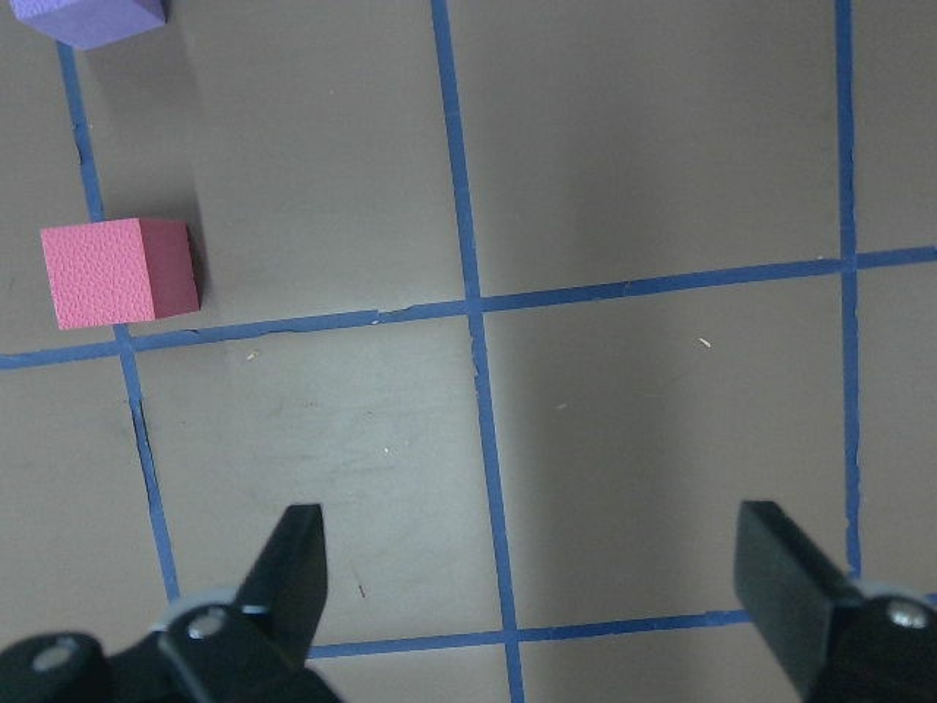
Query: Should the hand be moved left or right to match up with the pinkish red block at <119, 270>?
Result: Left
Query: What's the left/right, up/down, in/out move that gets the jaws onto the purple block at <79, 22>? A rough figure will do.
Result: Left by 25 centimetres, then up by 17 centimetres, then forward by 27 centimetres
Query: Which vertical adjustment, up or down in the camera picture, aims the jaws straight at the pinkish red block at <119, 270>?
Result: Up
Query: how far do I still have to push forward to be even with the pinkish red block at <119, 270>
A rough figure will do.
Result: 24 centimetres
